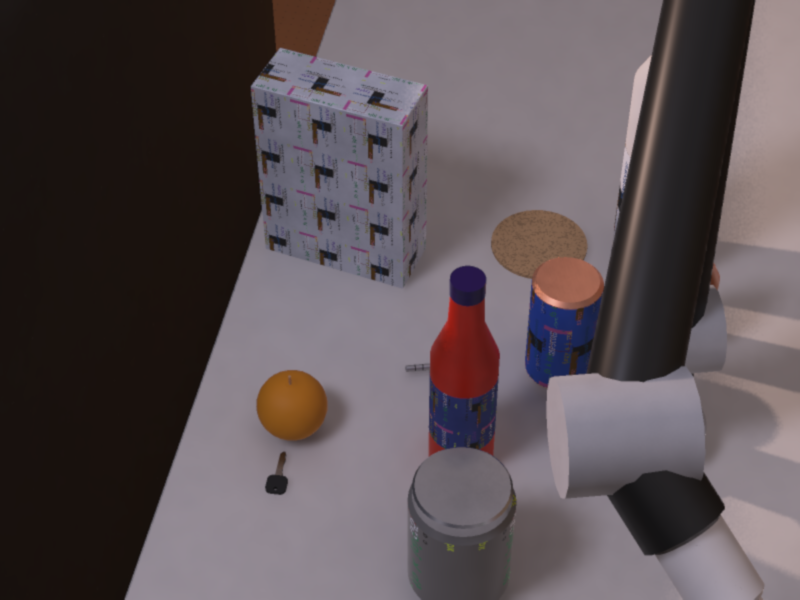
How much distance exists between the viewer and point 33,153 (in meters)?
1.653

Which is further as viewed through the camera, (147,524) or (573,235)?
(147,524)

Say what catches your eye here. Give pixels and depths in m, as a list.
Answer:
- bottle (464, 370): 1.295 m
- can (562, 318): 1.394 m

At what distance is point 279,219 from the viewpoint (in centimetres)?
156.6

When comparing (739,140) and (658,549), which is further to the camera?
(739,140)

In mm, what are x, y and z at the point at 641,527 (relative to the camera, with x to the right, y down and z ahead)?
(145, 136, 922)

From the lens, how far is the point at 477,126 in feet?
5.718

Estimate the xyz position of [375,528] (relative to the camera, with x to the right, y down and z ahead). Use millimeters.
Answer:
(-22, 202, 1363)

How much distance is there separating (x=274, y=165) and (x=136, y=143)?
1.784 feet

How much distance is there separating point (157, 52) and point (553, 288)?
85.8cm

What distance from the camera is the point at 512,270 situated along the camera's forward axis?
157.9 centimetres

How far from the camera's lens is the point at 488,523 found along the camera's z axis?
1215 mm

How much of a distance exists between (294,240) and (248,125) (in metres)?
1.063

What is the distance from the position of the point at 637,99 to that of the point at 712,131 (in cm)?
45.7

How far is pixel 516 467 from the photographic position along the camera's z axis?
1.409 meters

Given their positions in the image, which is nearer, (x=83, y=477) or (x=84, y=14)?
(x=84, y=14)

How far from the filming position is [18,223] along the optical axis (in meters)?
1.635

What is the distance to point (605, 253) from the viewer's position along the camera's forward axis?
5.253 ft
